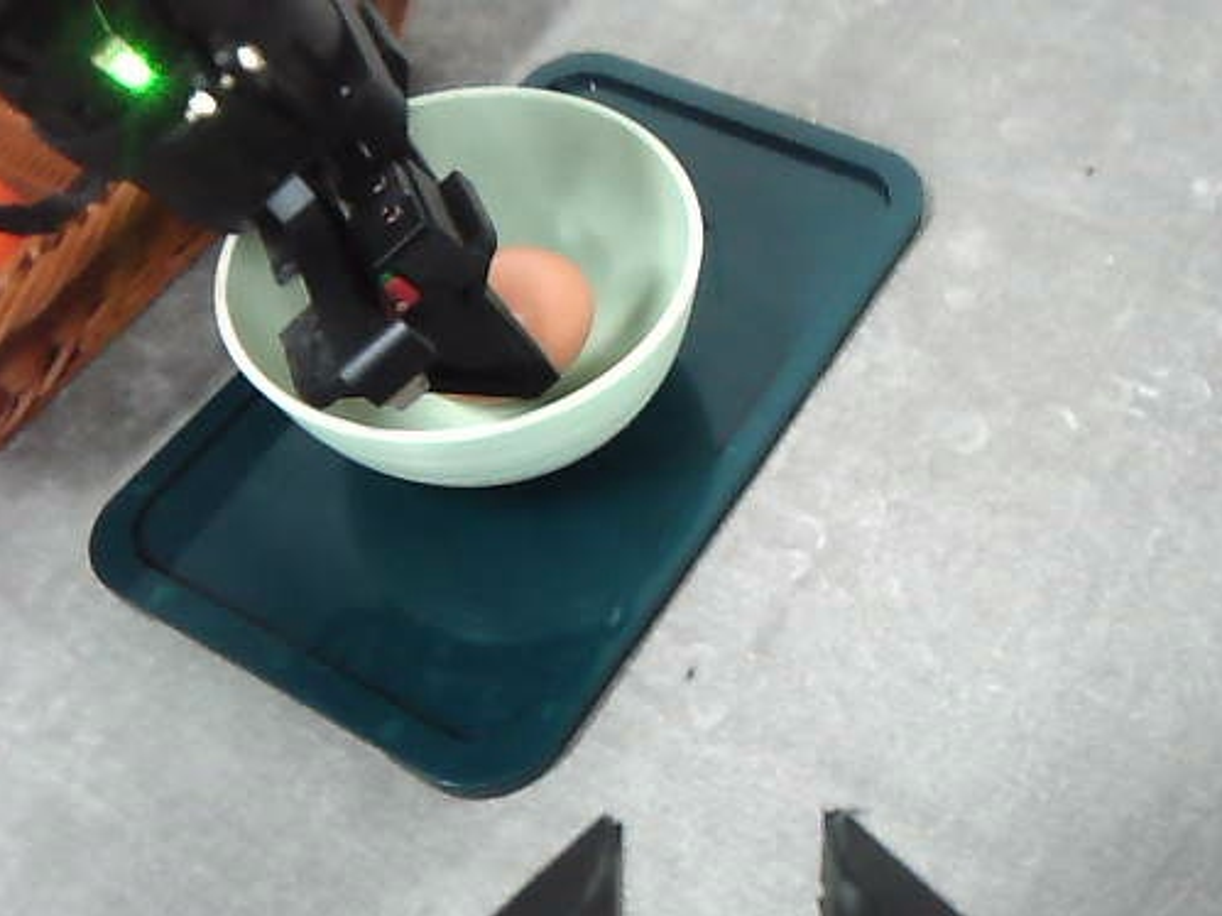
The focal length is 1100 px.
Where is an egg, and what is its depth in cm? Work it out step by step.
Location: (539, 304)
Edges: (511, 249), (584, 338)
Apparent size = √((584 - 511)² + (338 - 249)²) = 115 px
Real size ≈ 3.3 cm
Distance = focal length · real size / apparent size = 1100 · 3.3 / 115 = 31.6 cm
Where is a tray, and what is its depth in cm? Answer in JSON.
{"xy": [513, 569], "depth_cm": 32.4}
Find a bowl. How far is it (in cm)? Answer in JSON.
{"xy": [615, 211], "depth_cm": 34.1}
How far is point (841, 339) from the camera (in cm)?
36.1
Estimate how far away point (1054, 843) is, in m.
0.284
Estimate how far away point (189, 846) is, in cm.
29.1
